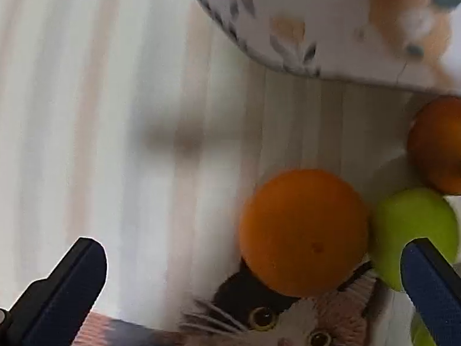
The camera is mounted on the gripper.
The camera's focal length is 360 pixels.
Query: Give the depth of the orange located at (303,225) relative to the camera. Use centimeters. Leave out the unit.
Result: 15.8
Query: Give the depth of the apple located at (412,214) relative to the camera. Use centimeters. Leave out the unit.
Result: 16.6
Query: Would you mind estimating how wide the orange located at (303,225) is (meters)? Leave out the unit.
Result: 0.063
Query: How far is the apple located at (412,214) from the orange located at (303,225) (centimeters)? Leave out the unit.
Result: 5.7
